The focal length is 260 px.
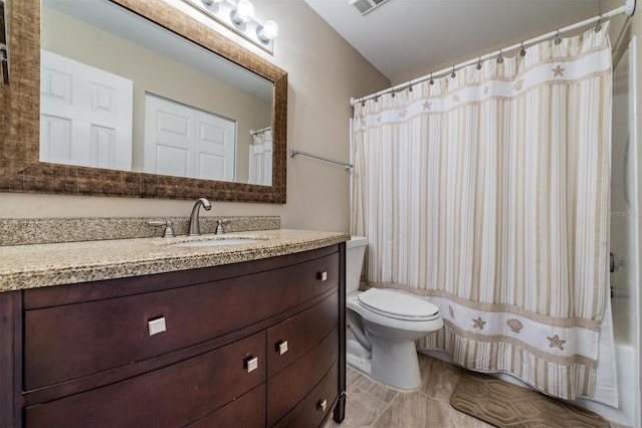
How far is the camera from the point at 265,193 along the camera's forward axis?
59.1 inches

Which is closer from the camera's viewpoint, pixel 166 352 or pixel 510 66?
pixel 166 352

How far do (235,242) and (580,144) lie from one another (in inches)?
71.0

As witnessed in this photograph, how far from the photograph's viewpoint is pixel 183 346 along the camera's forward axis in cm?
62

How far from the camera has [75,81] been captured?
2.97 feet

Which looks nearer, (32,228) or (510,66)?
(32,228)

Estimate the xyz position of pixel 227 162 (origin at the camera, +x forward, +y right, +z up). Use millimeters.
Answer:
(1352, -487, 269)

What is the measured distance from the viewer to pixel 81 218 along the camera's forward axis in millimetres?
895

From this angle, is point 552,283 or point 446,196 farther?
point 446,196

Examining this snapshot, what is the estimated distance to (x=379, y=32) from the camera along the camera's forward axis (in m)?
2.00

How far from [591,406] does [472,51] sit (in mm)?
2541

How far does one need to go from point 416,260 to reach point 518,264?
1.94ft

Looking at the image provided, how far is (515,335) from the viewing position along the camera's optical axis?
151 cm

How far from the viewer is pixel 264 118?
4.97 feet

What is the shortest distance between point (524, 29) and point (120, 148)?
274 centimetres

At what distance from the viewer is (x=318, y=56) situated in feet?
6.15

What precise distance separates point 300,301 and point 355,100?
5.99 feet

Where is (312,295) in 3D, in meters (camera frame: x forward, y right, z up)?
(1.00, -0.03, -0.32)

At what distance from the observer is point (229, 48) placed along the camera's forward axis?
4.35 feet

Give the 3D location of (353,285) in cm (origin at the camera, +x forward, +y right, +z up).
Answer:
(190, 24, -53)

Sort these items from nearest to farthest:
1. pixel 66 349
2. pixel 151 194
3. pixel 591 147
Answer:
pixel 66 349 < pixel 151 194 < pixel 591 147

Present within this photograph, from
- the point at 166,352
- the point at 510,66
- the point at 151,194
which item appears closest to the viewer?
the point at 166,352

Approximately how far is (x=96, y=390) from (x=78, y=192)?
0.70m
